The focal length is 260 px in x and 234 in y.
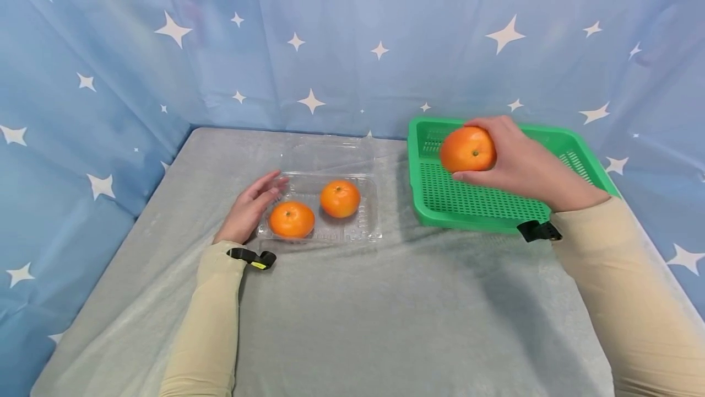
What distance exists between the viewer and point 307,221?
1.477 ft

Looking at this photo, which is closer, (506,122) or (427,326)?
(506,122)

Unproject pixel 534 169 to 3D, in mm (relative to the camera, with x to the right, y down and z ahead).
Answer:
(214, -36, 294)

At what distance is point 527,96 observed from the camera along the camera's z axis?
1.752ft

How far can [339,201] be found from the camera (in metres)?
0.463

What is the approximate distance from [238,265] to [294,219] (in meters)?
0.114

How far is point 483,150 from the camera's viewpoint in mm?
330

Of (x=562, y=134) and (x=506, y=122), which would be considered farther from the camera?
(x=562, y=134)

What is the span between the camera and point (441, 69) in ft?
1.640

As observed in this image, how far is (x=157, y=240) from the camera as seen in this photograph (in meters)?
0.469

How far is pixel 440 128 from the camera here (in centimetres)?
54.0

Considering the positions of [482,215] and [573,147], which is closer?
[482,215]

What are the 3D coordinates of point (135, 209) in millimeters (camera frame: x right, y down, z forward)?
(-406, 24, 503)

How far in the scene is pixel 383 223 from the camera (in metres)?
0.505

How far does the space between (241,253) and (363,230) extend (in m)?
0.218

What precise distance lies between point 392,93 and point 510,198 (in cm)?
32.5

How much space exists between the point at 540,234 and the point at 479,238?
0.187 metres

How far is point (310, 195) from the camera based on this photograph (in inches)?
21.30

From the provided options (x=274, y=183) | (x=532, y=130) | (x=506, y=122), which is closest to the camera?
(x=506, y=122)

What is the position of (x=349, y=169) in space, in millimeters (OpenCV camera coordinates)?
(9, -70, 572)

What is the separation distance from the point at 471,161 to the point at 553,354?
0.352 metres

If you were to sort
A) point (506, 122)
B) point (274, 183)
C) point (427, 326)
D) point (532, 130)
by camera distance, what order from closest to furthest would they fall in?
1. point (506, 122)
2. point (427, 326)
3. point (274, 183)
4. point (532, 130)

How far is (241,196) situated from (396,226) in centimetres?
29.4
